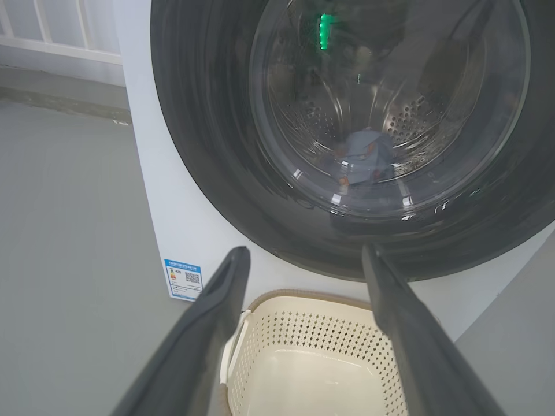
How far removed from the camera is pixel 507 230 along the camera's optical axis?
29.7 centimetres

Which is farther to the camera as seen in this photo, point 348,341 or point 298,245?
point 348,341

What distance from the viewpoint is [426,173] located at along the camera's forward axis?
13.71 inches

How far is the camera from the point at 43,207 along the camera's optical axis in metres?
0.79

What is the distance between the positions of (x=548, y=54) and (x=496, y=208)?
15.9cm

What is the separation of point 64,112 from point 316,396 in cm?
134.8

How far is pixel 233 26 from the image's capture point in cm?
27.7

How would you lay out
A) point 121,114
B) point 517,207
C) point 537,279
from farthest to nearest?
point 121,114 → point 537,279 → point 517,207

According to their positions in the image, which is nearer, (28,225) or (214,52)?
(214,52)

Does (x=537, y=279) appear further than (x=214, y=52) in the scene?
Yes

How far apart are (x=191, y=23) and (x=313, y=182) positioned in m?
0.22

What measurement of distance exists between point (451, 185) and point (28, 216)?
0.93 metres

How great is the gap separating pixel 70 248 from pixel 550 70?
0.88 meters

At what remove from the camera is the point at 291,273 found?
0.48 m

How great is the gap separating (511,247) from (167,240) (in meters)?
0.49

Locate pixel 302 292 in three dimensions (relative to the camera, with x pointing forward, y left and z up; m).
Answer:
(0.478, -0.042, -0.143)

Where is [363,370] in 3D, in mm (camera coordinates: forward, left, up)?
(515, -160, -303)

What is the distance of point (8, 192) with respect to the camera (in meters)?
0.82

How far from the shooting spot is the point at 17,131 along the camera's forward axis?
1083 mm

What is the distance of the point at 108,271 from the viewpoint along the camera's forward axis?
651mm

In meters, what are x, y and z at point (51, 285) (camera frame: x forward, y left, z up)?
(0.611, 0.449, -0.155)

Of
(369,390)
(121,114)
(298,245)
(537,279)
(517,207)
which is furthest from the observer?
(121,114)

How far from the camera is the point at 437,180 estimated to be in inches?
13.28
